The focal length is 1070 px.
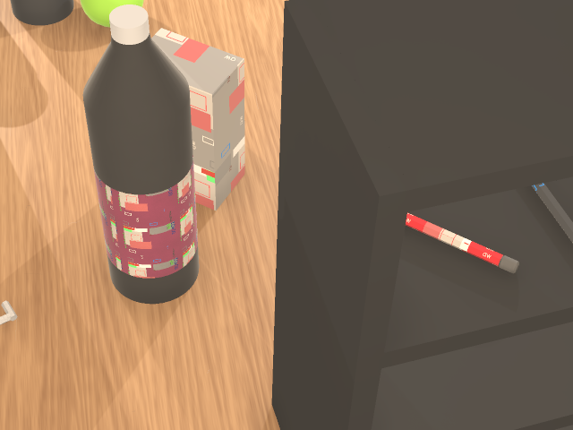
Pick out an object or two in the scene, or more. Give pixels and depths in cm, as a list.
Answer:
- bottle (143, 162): 88.9 cm

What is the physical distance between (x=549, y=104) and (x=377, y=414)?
0.294m

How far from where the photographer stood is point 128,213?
0.937 metres

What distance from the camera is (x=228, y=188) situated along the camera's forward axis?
1.123m

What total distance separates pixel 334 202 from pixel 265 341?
41.7 cm

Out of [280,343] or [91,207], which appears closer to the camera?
[280,343]

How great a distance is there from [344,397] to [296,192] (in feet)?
0.445

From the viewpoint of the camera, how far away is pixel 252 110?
1219 mm

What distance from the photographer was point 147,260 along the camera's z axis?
98.3cm

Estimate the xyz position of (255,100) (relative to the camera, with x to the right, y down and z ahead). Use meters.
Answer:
(-0.036, -0.131, 1.230)

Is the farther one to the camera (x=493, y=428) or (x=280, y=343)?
(x=280, y=343)

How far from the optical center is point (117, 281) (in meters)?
1.029

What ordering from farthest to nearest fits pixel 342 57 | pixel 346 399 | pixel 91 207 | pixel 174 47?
pixel 91 207 → pixel 174 47 → pixel 346 399 → pixel 342 57

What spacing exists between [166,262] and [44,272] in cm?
14.3

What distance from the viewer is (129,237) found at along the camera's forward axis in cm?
96.2

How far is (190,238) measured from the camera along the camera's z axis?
997 millimetres

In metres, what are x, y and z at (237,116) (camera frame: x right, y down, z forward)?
(-0.049, -0.099, 1.070)

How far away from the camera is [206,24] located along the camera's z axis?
51.96 inches
